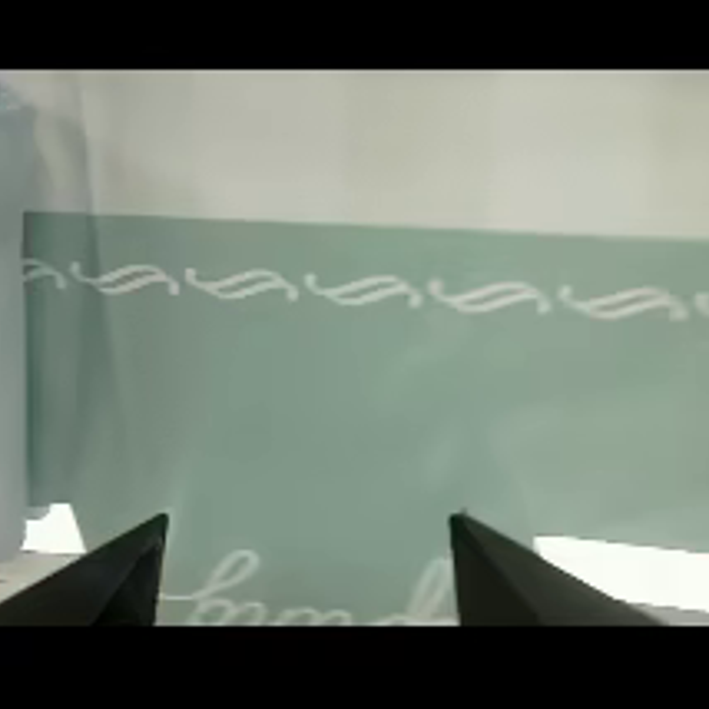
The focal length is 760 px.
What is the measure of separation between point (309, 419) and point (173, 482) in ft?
0.172

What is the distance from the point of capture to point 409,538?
0.821ft

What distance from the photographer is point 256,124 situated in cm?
21.5

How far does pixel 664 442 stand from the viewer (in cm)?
23.6

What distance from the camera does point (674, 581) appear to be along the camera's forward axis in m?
0.252

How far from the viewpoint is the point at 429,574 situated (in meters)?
0.253

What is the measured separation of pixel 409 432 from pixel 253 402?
1.99 inches

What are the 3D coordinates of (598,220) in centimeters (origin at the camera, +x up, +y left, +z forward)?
(3.7, -6.8, 22.0)

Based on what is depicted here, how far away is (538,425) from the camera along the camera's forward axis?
0.238 metres

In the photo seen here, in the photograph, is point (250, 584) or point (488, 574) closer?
point (488, 574)

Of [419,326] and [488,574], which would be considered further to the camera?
[419,326]

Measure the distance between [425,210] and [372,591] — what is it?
128 mm

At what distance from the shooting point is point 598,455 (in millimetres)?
239

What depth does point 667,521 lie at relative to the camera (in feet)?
0.796

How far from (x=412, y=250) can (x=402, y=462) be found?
0.222 ft

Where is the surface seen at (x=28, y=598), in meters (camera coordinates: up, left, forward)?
(-0.045, 0.060, 0.135)

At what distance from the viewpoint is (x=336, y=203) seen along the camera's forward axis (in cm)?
22.2

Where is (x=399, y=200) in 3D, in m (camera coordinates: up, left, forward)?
(0.044, -0.013, 0.221)

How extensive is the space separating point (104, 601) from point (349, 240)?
12.5 cm

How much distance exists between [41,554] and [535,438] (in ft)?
0.577
